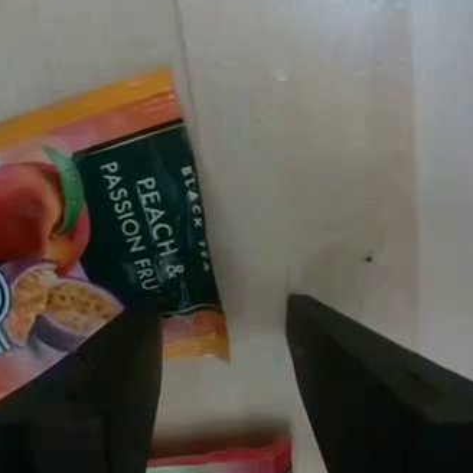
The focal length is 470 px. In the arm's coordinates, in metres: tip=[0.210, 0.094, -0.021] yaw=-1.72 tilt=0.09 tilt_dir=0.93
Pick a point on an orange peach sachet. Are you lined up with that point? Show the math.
Orange peach sachet: at (36, 240)
Going straight down, the gripper lands at: (227, 307)
Offset right in the image: about -0.043 m
Offset up in the image: about 0.017 m
Image right, in the arm's axes = (cos(yaw), sin(yaw)) = (cos(-1.72), sin(-1.72)) = (-0.149, -0.989)
Image up, in the arm's axes = (-sin(yaw), cos(yaw)) = (0.989, -0.149)
Move = offset right * image right + offset up * image up = -0.043 * (-0.149, -0.989) + 0.017 * (0.989, -0.149) = (0.023, 0.040) m
New position = tip + move = (0.210, 0.094) + (0.023, 0.040) = (0.233, 0.134) m
Length of the move = sqrt(0.023^2 + 0.040^2) = 0.046 m
Lined up (within 0.02 m)? 0.046 >= 0.02, so no
